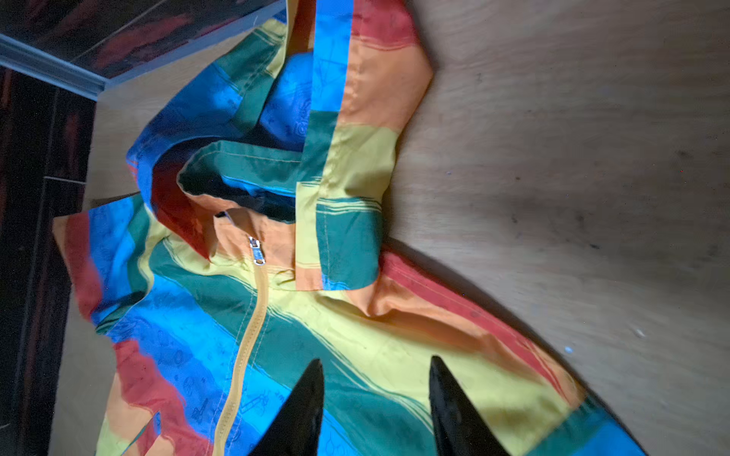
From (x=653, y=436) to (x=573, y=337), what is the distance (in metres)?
0.045

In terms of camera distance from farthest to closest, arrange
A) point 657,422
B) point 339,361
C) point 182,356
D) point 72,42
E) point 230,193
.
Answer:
point 72,42, point 182,356, point 230,193, point 339,361, point 657,422

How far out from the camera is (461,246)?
0.160 metres

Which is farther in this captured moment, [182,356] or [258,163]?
[182,356]

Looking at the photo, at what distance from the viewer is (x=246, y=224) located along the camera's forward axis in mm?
197

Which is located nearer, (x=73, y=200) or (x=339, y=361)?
(x=339, y=361)

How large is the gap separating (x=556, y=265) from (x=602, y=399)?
0.062m

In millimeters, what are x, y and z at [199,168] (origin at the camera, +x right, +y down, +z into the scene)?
(-133, -44, 205)

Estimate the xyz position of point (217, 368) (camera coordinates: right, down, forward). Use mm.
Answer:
(-147, 131, 254)

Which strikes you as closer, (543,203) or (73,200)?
(543,203)

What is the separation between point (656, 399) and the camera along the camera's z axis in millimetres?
116

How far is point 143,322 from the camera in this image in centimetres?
33.2

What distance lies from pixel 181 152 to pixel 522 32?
0.253 metres

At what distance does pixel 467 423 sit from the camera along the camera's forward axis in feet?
0.218

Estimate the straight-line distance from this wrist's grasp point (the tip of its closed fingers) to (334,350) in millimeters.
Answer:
103

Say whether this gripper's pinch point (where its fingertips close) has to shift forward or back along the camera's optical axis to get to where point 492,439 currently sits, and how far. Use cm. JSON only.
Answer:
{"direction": "back", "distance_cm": 2.9}

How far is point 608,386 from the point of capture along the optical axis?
12.4cm

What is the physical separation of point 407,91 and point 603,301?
0.501ft

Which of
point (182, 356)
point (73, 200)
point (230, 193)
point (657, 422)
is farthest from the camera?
point (73, 200)

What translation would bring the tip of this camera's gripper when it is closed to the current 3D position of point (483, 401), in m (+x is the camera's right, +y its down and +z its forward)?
(0.066, 0.040, 0.047)

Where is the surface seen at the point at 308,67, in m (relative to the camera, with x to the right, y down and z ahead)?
(-0.044, -0.116, 0.200)

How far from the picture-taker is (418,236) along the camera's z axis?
173 mm

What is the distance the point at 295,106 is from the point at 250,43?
0.082 metres

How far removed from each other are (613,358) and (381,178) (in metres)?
0.151

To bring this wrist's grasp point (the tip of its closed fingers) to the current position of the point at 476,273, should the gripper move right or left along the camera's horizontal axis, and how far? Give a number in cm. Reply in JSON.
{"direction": "right", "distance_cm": 6.7}

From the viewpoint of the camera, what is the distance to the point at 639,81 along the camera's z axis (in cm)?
12.8

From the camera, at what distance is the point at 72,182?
0.528 meters
